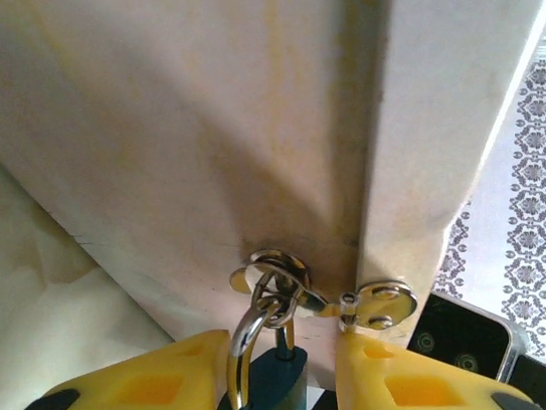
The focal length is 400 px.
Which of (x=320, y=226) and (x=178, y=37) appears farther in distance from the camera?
(x=320, y=226)

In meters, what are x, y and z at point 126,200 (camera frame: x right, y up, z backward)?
(-0.030, 0.001, -0.081)

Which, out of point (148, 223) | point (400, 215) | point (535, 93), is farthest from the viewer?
point (535, 93)

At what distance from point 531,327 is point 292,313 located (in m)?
0.732

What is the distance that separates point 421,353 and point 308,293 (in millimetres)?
111

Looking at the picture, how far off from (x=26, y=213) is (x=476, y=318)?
156 millimetres

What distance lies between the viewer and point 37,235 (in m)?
0.093

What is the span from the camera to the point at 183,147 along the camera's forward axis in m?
0.063

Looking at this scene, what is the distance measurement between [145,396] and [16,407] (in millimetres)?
44

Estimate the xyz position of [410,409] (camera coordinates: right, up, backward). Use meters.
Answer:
(0.021, -0.031, -0.059)

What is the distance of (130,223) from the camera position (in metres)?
0.088

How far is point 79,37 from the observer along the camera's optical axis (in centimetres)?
5.1

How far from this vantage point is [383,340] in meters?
0.093

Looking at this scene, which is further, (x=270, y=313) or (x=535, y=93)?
(x=535, y=93)

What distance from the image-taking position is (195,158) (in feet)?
0.211

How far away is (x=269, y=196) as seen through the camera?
6.7cm

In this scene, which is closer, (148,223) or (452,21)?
(452,21)

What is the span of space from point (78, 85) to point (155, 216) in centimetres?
3.2

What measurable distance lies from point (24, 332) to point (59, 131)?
5.4 centimetres

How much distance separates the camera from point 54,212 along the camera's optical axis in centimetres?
9.3

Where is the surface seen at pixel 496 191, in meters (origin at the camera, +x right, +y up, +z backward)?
(0.397, 0.024, -0.690)

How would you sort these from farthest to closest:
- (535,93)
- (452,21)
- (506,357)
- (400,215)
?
(535,93)
(506,357)
(400,215)
(452,21)

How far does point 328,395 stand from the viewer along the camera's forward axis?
0.178 meters
